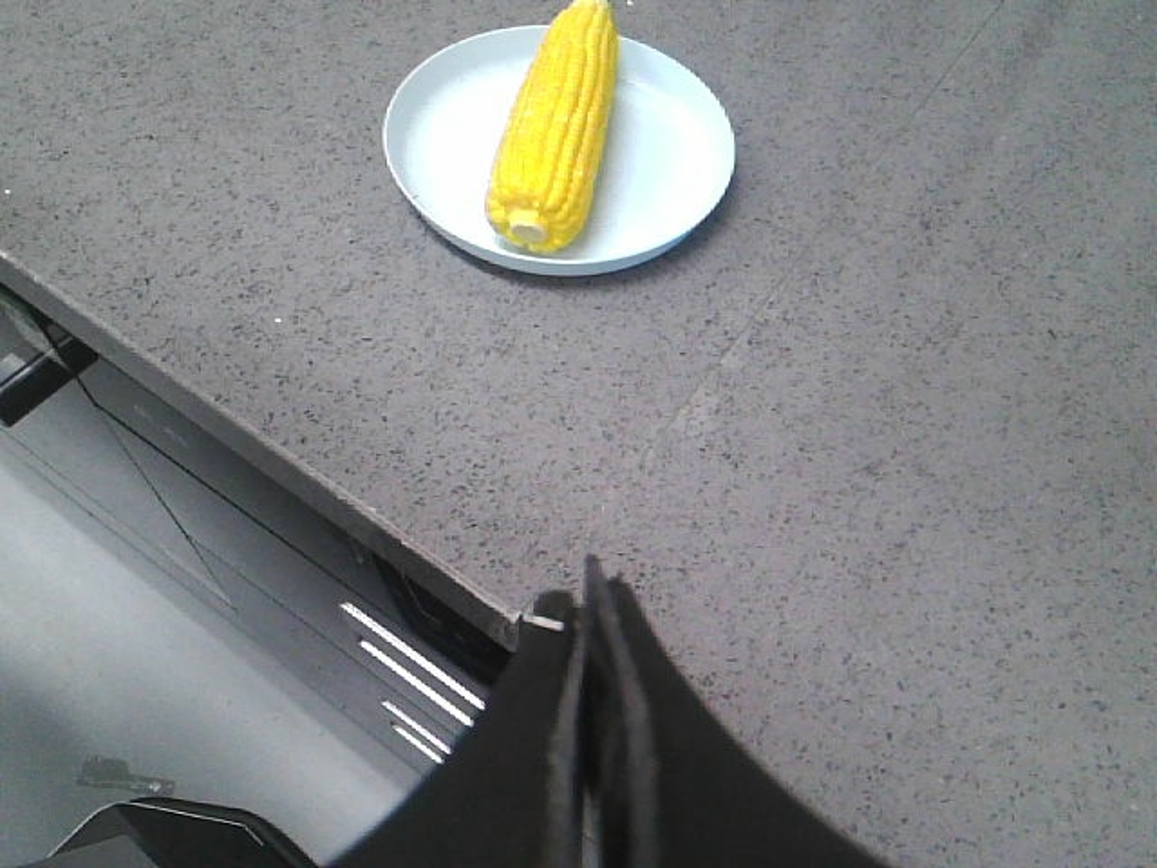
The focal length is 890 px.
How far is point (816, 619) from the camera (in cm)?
35.4
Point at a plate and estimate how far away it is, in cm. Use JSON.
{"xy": [669, 158], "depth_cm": 49.0}
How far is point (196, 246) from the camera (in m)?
0.436
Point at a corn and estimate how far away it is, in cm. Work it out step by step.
Pixel: (545, 172)
Opposite edges: (511, 113), (605, 133)
Size in pixels = √((605 − 511)² + (133 − 113)²) = 96 px
Actual size ≈ 4.8 cm
Distance = focal length × actual size ÷ size in pixels = 890 × 4.8 ÷ 96 = 44.5 cm
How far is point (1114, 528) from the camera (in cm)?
38.6
